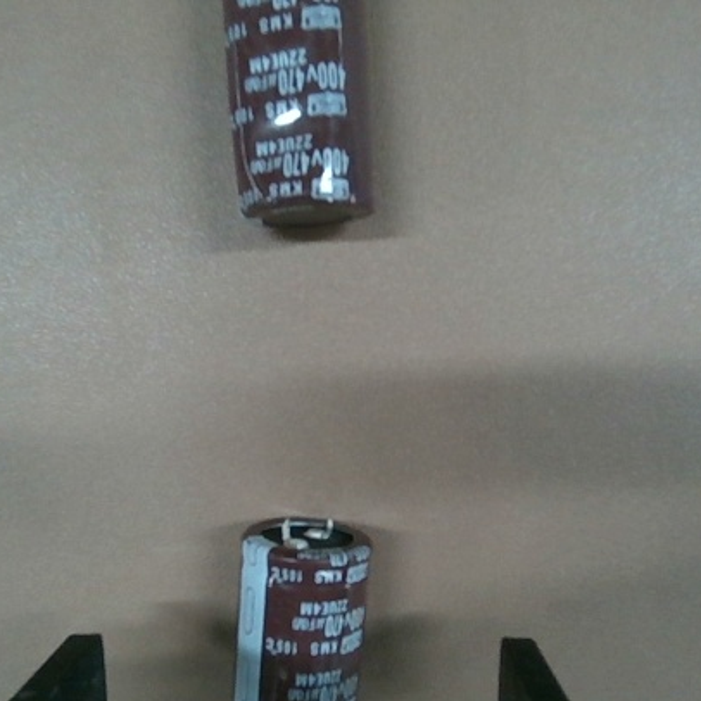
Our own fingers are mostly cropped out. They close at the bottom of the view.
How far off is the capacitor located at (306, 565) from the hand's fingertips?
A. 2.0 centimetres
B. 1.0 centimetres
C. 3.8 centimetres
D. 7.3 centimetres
C
